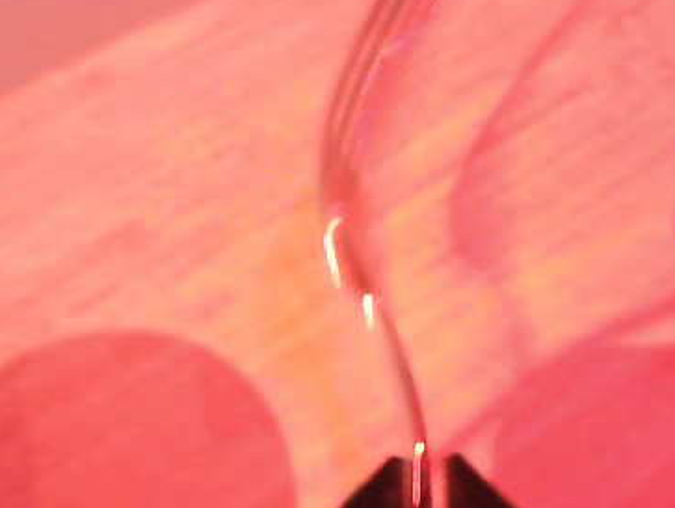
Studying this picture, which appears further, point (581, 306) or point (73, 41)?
point (73, 41)

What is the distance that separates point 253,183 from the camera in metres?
0.210

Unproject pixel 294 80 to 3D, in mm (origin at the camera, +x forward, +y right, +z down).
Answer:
(229, -11, -46)

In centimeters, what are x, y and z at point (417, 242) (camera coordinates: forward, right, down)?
(19.4, 1.9, -0.3)

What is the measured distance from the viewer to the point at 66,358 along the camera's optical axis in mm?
188

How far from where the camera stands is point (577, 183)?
19.9 centimetres

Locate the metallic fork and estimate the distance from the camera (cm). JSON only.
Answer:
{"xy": [374, 84], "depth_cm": 22.5}

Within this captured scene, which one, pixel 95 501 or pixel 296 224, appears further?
pixel 296 224

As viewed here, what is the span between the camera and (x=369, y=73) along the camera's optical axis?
22.8cm

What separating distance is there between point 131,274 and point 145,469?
0.049 metres

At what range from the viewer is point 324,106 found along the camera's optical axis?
0.729 feet

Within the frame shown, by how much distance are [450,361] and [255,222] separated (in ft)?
0.195

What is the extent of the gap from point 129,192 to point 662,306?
0.129 meters

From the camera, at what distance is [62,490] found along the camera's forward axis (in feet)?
0.557

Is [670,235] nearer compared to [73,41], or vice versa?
[670,235]

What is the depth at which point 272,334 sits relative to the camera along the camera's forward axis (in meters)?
0.185

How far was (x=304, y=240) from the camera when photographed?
0.198 m

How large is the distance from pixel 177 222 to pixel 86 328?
33 millimetres
